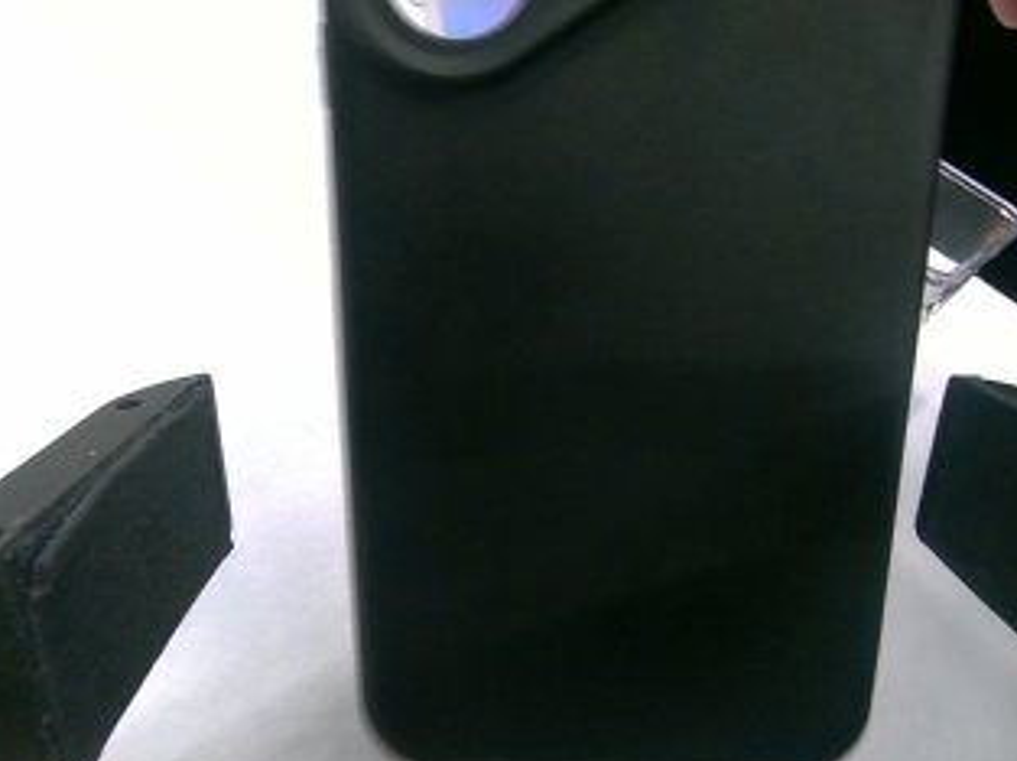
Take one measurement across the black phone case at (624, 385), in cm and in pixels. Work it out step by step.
Real size ≈ 6.2 cm
Edges: (346, 385), (908, 385)
Size in the image = 908 - 346 = 562 px
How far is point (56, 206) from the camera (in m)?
0.208
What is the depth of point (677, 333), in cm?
7.7
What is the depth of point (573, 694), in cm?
8.5
